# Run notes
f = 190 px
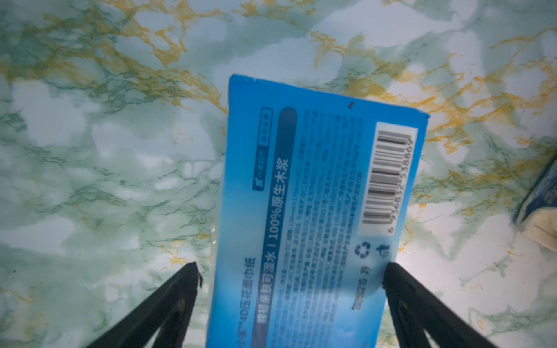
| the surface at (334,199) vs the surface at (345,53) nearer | the surface at (334,199) |
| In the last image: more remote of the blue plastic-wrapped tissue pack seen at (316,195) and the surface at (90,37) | the surface at (90,37) |
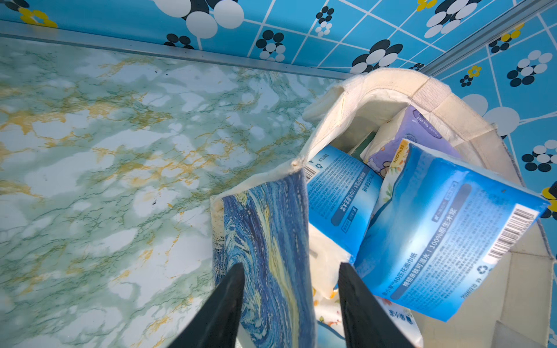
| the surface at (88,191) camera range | 277 millimeters |
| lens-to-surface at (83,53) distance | 307 millimeters |
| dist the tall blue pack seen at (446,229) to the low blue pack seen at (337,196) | 86 millimeters |
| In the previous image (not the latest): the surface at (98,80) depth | 130 millimeters |
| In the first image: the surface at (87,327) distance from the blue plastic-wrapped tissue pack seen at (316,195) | 221 millimeters |
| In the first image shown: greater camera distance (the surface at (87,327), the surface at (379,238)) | the surface at (87,327) |
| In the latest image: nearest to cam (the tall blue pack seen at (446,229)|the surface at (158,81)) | the tall blue pack seen at (446,229) |
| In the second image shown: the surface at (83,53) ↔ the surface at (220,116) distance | 220 millimeters |
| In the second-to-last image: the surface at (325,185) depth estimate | 80 millimeters |
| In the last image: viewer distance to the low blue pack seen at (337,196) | 186 millimeters |
